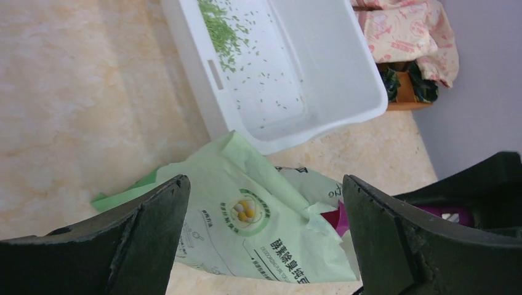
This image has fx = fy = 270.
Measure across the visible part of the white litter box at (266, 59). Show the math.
Actual span ~ 31.3 cm
Edges: (191, 86), (359, 26)
Span in pixels = sqrt((359 - 191)**2 + (86 - 26)**2) = 178 px
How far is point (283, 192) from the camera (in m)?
0.23
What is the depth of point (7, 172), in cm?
30.9
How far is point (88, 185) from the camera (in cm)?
34.5
